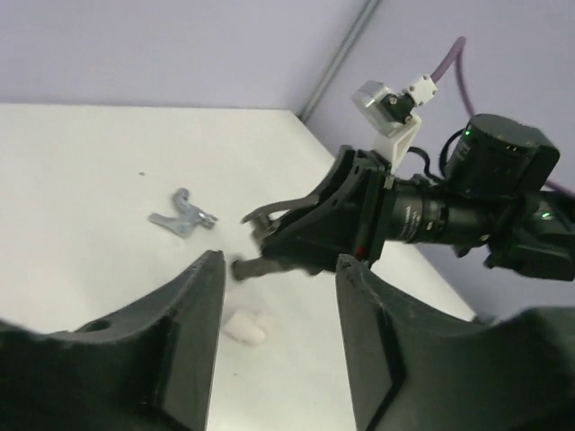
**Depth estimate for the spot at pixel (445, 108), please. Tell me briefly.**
31.0 inches from the camera.

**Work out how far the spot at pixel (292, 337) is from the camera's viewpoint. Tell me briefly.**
Approximately 19.7 inches.

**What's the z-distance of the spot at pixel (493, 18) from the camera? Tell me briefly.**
I'd say 27.4 inches.

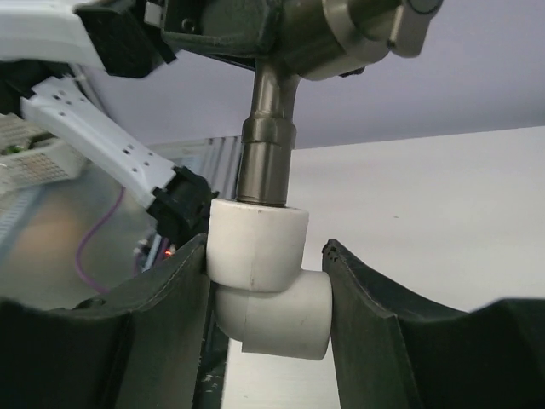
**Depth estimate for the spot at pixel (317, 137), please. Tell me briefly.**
30.3 inches from the camera.

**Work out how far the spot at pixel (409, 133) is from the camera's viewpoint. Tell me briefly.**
Approximately 29.3 inches.

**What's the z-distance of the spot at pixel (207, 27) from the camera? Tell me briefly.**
I'd say 5.7 inches.

